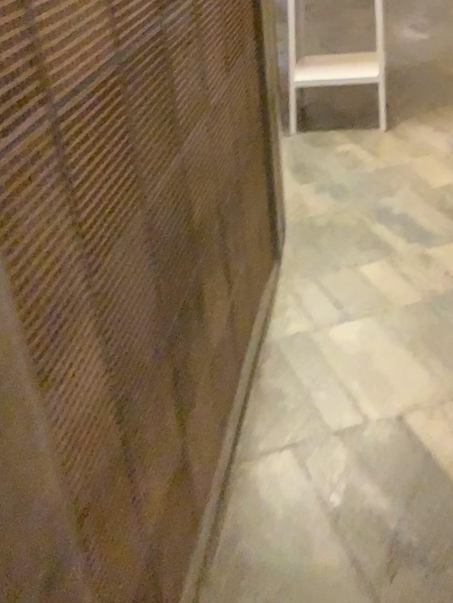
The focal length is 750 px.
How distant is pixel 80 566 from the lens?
97 cm

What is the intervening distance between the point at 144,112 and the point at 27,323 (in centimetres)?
54

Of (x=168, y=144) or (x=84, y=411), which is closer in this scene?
(x=84, y=411)

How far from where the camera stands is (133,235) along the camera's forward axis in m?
1.21

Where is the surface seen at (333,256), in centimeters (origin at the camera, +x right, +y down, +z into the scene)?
(39, -17, 272)

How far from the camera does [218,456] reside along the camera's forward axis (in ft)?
6.04

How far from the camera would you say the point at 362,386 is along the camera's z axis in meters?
2.08

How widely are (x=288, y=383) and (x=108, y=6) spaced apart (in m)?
1.29

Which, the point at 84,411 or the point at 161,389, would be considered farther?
the point at 161,389

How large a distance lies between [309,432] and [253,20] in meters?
1.28

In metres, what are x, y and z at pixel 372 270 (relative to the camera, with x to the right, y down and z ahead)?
(0.51, -0.11, 2.60)

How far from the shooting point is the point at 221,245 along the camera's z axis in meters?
1.91

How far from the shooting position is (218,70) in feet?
6.04

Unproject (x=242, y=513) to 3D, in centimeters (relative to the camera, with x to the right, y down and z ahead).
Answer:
(4, 48, 174)

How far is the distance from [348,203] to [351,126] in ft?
3.24

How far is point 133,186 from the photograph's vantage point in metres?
1.20

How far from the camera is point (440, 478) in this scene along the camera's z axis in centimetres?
176

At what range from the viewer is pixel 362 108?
13.5ft

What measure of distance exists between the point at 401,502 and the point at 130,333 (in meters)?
0.86

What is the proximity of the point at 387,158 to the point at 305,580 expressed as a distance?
2.35 meters
